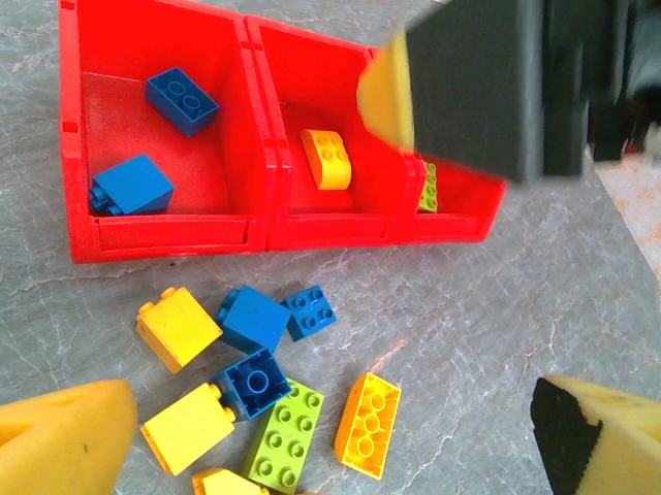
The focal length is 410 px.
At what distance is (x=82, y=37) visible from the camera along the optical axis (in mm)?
285

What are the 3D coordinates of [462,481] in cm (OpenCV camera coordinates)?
(11.0, 18.8, 32.5)

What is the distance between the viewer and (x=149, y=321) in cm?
23.6

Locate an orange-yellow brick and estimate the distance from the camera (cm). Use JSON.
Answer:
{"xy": [328, 157], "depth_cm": 36.9}

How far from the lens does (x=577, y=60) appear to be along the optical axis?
0.331 ft

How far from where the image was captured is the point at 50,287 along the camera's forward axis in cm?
24.6

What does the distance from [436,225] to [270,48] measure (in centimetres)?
20.9

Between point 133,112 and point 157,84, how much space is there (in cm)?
3.0

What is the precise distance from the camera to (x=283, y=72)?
0.36 meters

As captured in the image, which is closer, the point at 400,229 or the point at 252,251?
the point at 252,251

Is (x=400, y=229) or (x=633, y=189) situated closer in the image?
(x=400, y=229)

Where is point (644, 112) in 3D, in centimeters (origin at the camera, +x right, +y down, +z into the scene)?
(10.3, -4.4, 12.9)

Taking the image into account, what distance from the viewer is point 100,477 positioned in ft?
0.28

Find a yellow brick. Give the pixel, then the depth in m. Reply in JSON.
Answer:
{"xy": [222, 481], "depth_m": 0.220}

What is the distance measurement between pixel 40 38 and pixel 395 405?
0.39 m

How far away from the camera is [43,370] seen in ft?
0.75

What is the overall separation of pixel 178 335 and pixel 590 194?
26.23 inches

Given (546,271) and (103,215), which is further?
(546,271)

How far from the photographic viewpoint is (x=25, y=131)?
277mm
